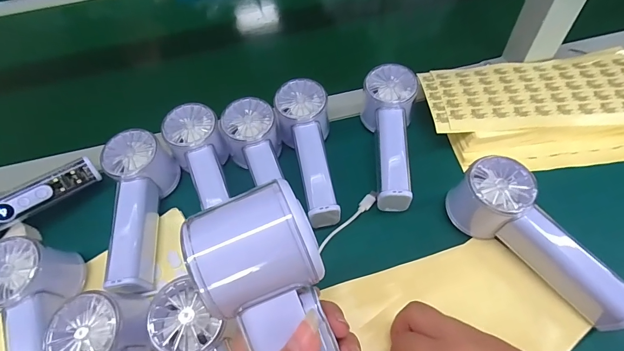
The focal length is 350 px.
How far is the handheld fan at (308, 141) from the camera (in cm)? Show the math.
Edge pixels: (298, 78), (315, 228)
Actual size ≈ 15.5 cm
Size in pixels = √((315 - 298)² + (228 - 78)²) = 151 px
Distance from the camera = focal length · actual size / size in pixels = 350 · 15.5 / 151 = 35.9 cm
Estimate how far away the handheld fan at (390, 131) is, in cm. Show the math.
Edge pixels: (391, 63), (383, 211)
Actual size ≈ 15.3 cm
Size in pixels = √((391 - 383)² + (211 - 63)²) = 148 px
Distance from the camera = focal length · actual size / size in pixels = 350 · 15.3 / 148 = 36.2 cm
